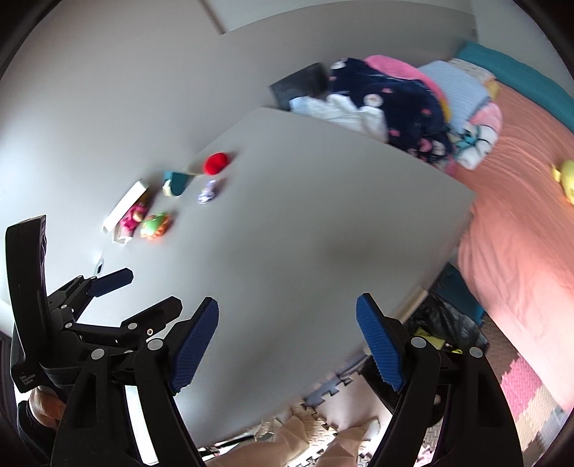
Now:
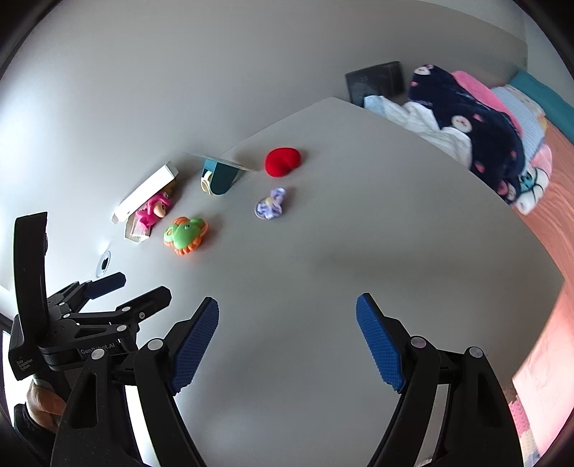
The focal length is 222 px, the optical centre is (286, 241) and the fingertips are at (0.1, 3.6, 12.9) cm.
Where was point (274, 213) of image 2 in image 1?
[208, 197]
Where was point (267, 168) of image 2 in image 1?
[206, 170]
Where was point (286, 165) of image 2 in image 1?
[217, 164]
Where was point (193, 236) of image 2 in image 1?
[159, 224]
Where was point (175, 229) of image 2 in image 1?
[147, 222]
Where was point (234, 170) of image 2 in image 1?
[185, 176]
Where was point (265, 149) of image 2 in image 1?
[206, 157]
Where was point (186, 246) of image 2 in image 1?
[154, 232]
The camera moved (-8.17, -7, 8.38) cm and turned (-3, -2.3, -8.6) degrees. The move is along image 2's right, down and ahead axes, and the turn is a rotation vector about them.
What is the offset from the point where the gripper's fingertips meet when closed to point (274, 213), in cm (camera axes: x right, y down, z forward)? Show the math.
In image 1: (208, 197)
Lens distortion: too large to triangulate
Estimated depth ≈ 23.2 cm
Right of the camera = (x − centre x) × depth ÷ focal length = (274 − 286) × 23.2 ÷ 222 = -1.3 cm
Down from the camera = (y − centre y) × depth ÷ focal length = (213 − 241) × 23.2 ÷ 222 = -2.9 cm
From the fingertips = (right, down, depth) − fingertips = (-1.3, -2.9, 23.2) − (0.1, 3.6, 12.9) = (-1.4, -6.5, 10.3) cm
Would closing now pinch that exact spot? no
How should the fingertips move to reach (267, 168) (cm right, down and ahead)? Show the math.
In image 1: (206, 170)
Lens distortion: too large to triangulate
Estimated depth ≈ 26.9 cm
Right of the camera ≈ -2.5 cm
Down from the camera ≈ -9.2 cm
From the fingertips = (right, down, depth) − fingertips = (-2.5, -9.2, 26.9) − (0.1, 3.6, 12.9) = (-2.6, -12.8, 14.0) cm
Would closing now pinch that exact spot? no
